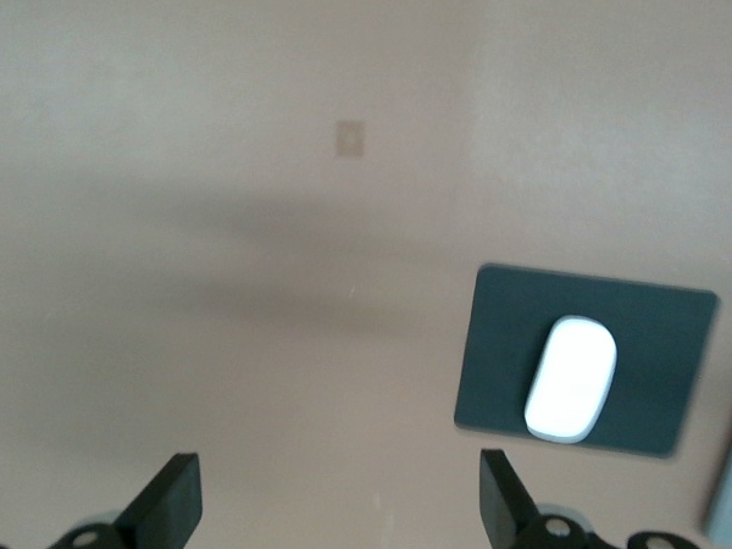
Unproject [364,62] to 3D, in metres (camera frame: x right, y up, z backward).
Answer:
(-0.002, 0.173, -0.387)

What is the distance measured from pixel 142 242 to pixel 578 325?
1.311 ft

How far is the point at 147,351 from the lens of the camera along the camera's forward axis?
1.522ft

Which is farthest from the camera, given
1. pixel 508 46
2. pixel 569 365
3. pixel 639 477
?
pixel 639 477

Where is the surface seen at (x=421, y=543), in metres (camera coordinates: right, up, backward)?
(0.057, -0.275, -0.475)

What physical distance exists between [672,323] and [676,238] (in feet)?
0.25

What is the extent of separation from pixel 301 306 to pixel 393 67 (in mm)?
220

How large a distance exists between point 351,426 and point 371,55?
334mm

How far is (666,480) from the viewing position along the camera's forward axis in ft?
1.42

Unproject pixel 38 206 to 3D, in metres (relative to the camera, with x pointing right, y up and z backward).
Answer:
(-0.308, 0.063, -0.445)

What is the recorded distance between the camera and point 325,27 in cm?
38.5

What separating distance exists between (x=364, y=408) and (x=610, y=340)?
0.23 m

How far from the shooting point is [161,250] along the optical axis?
0.44m

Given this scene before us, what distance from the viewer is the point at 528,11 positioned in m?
0.37

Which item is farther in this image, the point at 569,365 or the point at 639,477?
the point at 639,477

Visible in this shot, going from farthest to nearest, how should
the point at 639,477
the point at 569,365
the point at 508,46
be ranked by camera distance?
the point at 639,477
the point at 569,365
the point at 508,46

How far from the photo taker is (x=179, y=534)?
13.4 centimetres

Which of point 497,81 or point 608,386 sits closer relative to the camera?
point 497,81

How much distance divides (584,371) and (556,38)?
0.27 meters

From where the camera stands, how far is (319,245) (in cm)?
42.3

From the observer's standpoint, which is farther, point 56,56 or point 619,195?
point 56,56

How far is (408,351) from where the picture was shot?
17.12 inches

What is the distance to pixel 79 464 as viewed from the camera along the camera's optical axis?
0.50m
